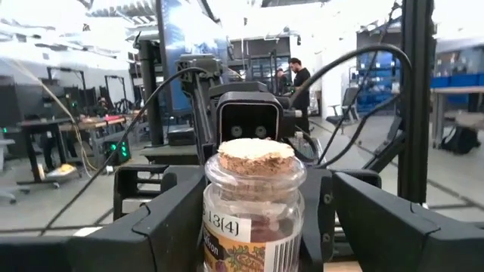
how far r the fingers from the jar
A rough figure will do.
approx. 3 cm
